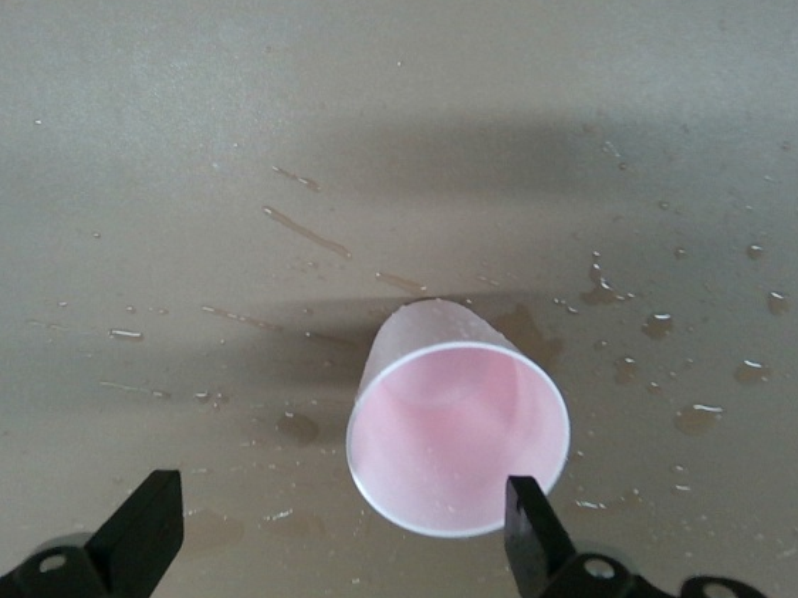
Seen from the gripper's frame, the fingertips reach the cup @ (467,375) by moving 53 millimetres to the right, 15 millimetres up and 106 millimetres forward.
